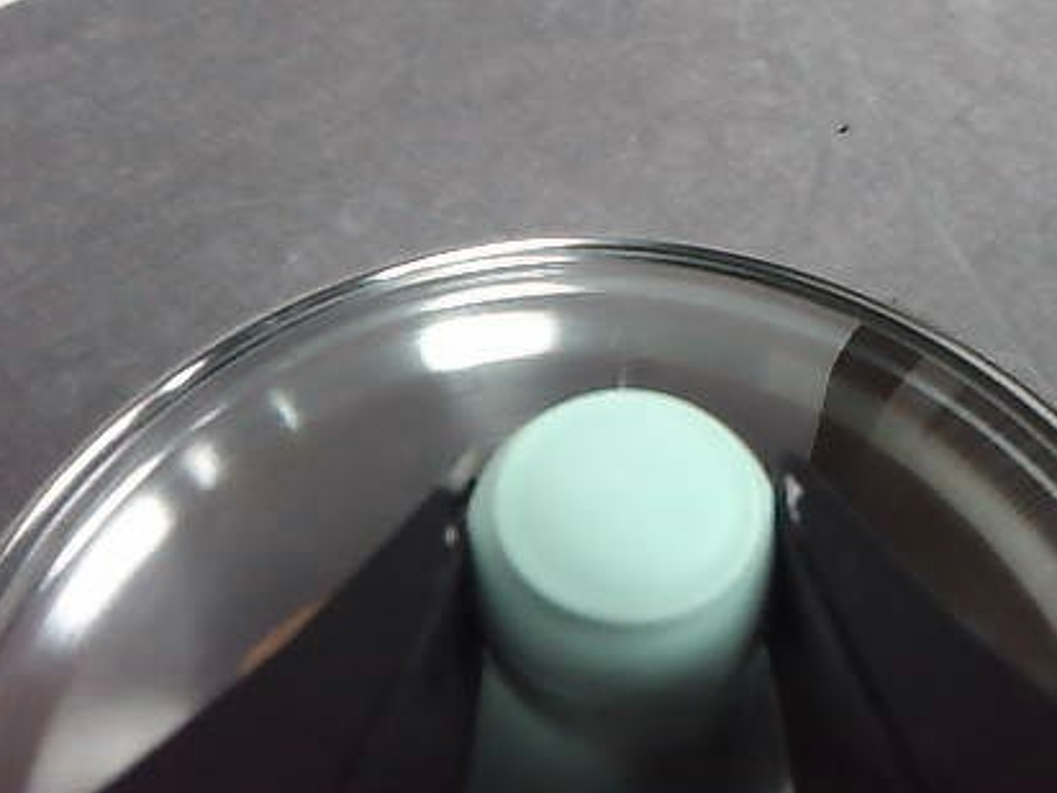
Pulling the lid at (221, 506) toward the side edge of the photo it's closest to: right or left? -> Left.
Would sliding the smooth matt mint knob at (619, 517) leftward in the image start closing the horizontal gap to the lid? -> Yes.
